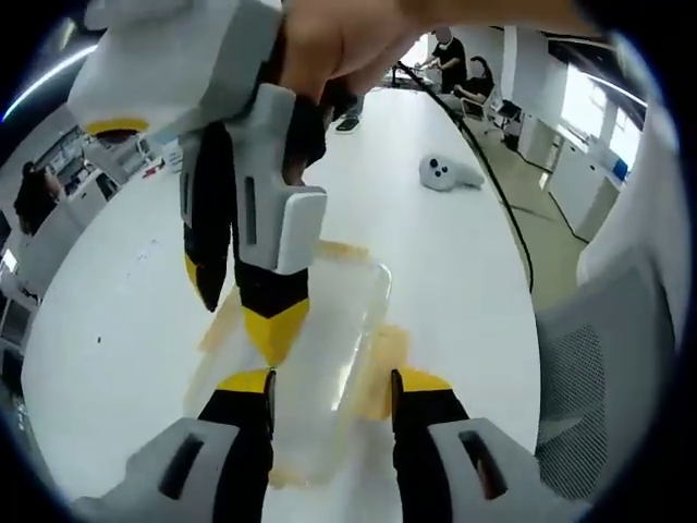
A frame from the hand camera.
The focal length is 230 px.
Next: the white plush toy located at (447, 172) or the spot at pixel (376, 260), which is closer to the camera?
The spot at pixel (376, 260), by the look of it.
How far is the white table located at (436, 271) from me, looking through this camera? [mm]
256 mm from the camera.
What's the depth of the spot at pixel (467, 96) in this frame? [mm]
1816 mm, roughly.
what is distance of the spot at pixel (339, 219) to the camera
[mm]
Somewhere near 321 mm.
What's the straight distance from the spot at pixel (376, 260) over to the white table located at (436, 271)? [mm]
That's roughly 73 mm.
